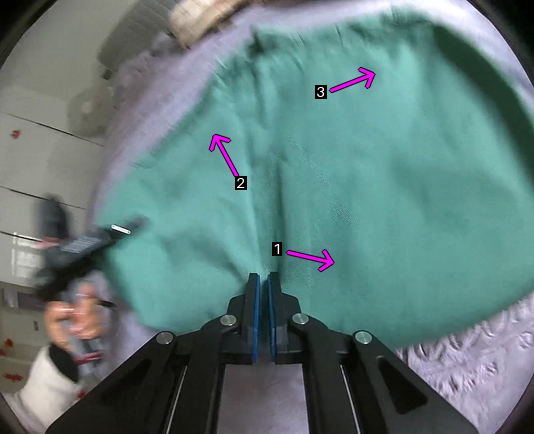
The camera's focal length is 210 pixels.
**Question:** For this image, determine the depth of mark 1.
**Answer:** about 12.0 cm

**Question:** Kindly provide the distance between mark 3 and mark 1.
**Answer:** about 15.8 cm

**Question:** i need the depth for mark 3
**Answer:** about 11.8 cm

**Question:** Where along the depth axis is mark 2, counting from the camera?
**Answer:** about 19.8 cm

